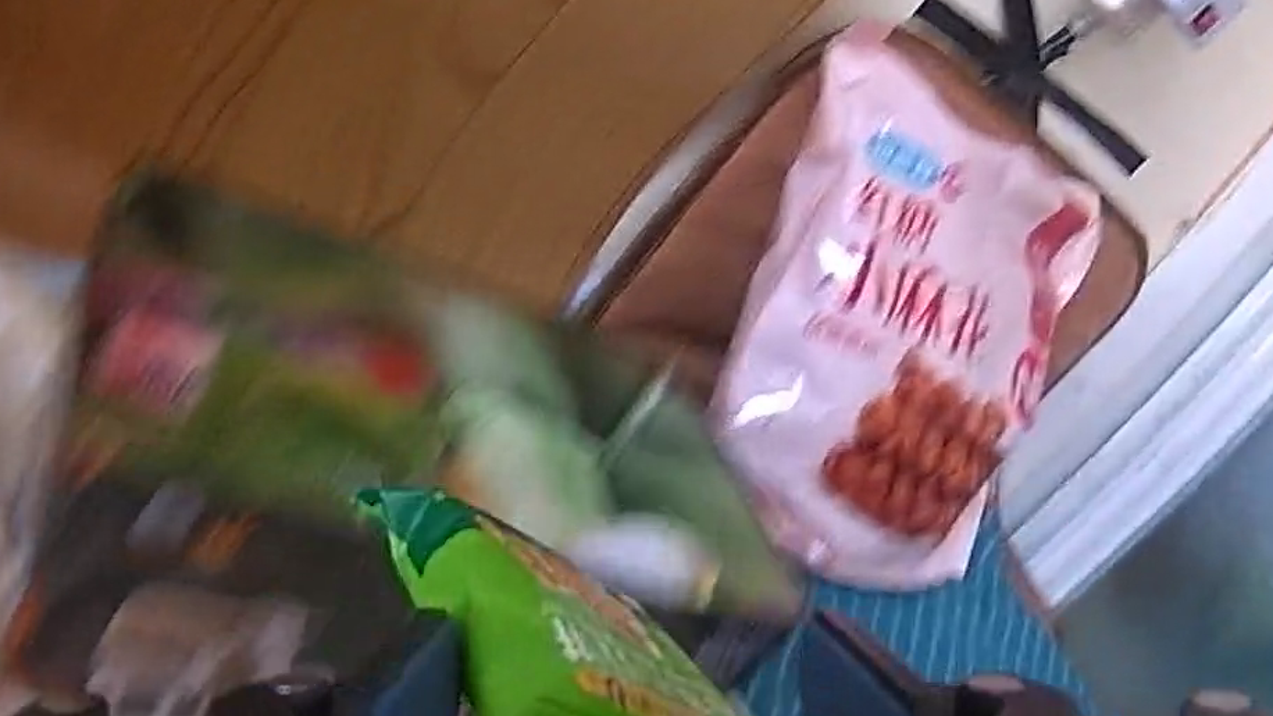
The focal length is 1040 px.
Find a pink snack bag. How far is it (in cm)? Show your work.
Position in the image: (929, 250)
Edges: (824, 574), (968, 125)
Size in the image = sqrt((968 - 824)^2 + (574 - 125)^2) = 472 px
True size: about 21.6 cm
Depth = focal length * true size / size in the image = 1040 * 21.6 / 472 = 47.6 cm
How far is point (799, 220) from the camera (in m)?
0.45
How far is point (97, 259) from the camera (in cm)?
22.1
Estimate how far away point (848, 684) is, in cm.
12.2
